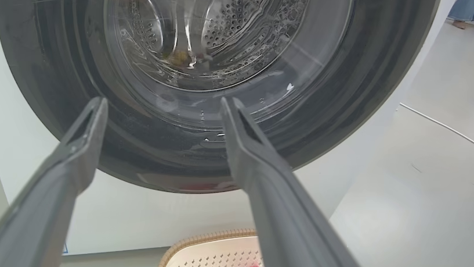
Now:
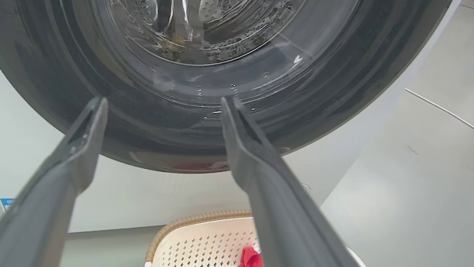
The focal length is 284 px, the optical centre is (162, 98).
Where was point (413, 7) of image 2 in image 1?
[395, 36]
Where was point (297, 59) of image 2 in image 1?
[289, 86]
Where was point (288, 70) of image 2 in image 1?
[282, 96]
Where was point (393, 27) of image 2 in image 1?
[378, 54]
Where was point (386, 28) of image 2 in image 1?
[371, 56]
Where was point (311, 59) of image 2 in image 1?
[304, 85]
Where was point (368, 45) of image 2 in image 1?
[356, 72]
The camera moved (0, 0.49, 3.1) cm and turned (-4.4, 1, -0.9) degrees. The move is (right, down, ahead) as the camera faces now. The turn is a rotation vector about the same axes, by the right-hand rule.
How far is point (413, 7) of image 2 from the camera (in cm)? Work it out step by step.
Match in image 1: (395, 36)
Lens distortion: too large to triangulate
Depth by eye ≈ 30.6 cm
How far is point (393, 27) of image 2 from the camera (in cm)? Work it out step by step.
Match in image 1: (378, 54)
Lens distortion: too large to triangulate
Depth by eye ≈ 31.9 cm
